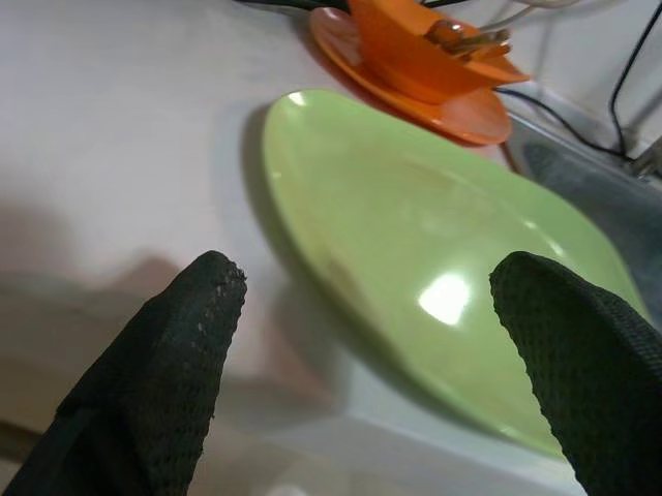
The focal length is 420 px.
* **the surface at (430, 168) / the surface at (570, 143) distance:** 0.37 m
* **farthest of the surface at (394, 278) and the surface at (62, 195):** the surface at (394, 278)
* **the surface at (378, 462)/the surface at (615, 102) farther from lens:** the surface at (615, 102)
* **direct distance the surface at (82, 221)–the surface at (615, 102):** 0.69 m
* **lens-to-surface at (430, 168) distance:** 0.28 m
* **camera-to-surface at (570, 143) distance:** 0.54 m
